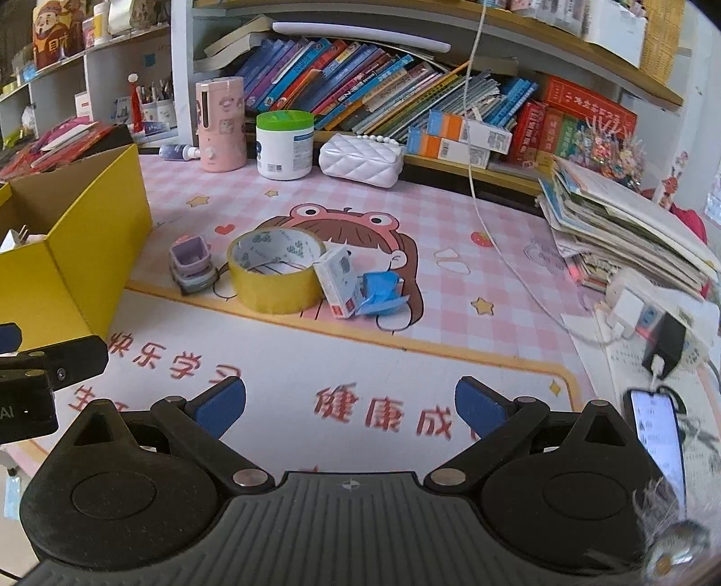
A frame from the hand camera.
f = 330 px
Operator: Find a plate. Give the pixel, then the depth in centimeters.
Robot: I can't find the plate in this picture.
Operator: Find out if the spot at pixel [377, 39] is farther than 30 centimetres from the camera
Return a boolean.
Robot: True
